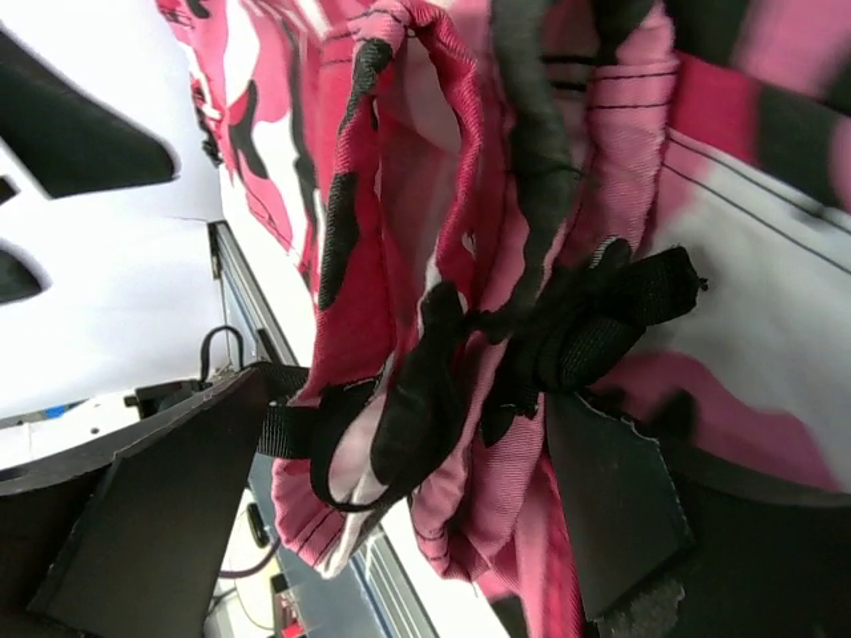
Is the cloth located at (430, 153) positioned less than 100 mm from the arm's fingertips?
Yes
